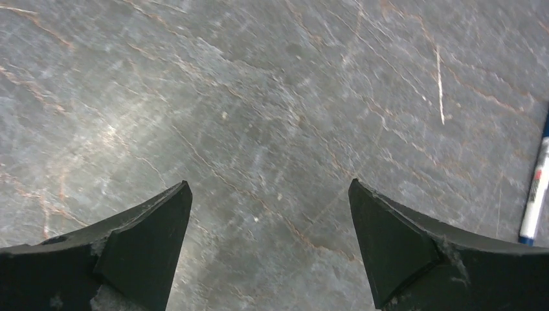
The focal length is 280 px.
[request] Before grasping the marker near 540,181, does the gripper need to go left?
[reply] no
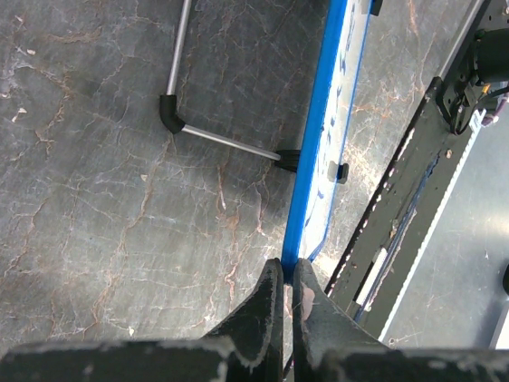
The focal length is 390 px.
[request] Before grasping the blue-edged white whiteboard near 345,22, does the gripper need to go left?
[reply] no
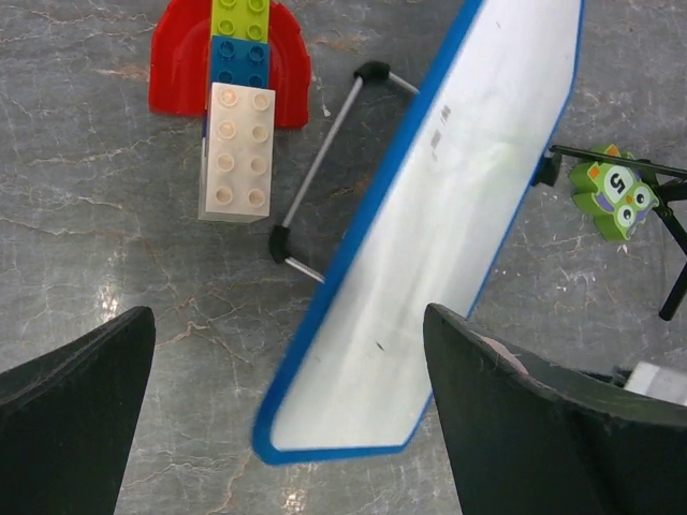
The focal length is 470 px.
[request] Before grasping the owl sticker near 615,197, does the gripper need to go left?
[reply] no
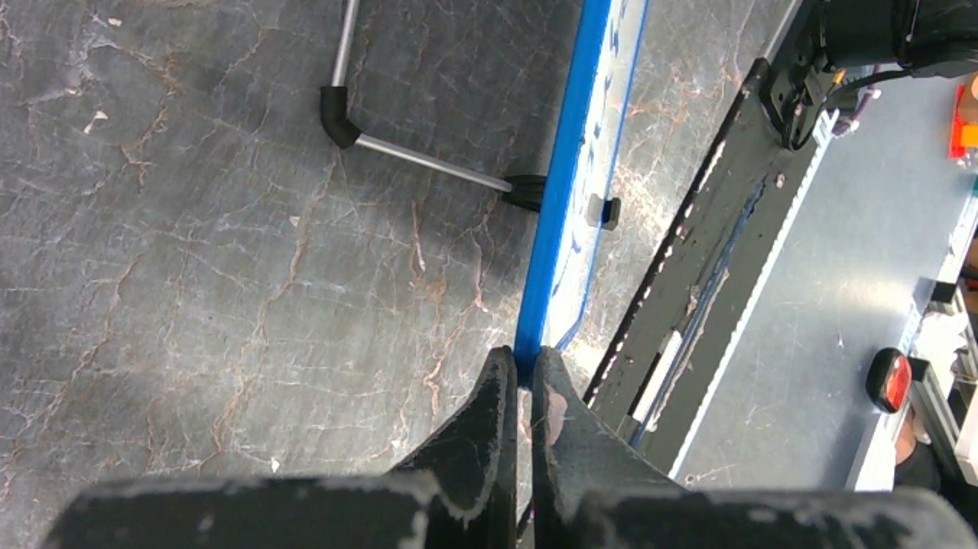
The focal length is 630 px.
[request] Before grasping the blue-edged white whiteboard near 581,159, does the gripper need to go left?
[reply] no
